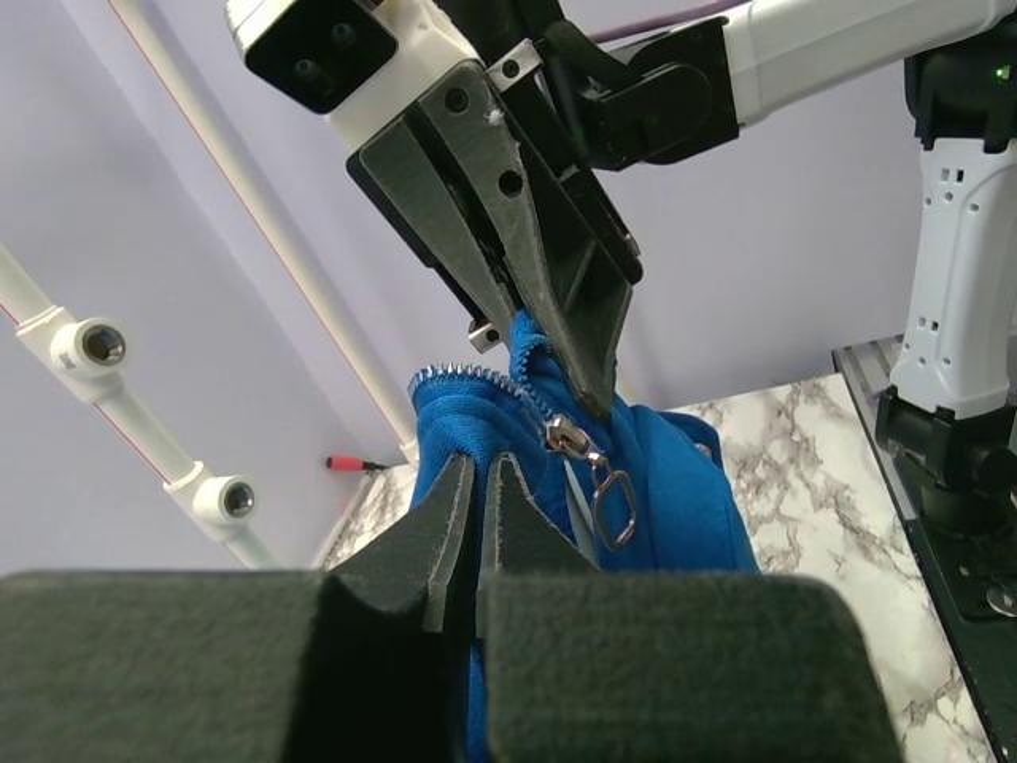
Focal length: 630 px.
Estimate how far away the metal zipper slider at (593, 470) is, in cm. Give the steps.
Physical size ~ 4.1 cm
Opposite edges: (563, 416), (631, 536)
Size in the image = sqrt((631 - 563)**2 + (536 - 416)**2) = 138 px
Distance = focal length * physical size / size in the image = 630 * 4.1 / 138 = 18.7 cm
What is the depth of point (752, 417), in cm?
77.8
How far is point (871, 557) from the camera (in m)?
0.56
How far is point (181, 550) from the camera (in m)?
0.73
